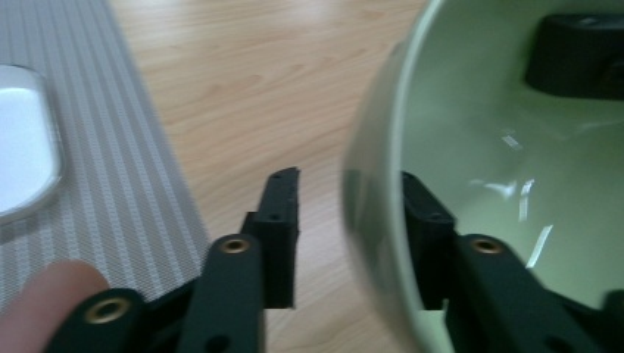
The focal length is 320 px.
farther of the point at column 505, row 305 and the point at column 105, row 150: the point at column 105, row 150
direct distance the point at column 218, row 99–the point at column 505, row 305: 283 millimeters
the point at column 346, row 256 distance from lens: 218 millimeters
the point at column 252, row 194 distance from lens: 238 millimeters
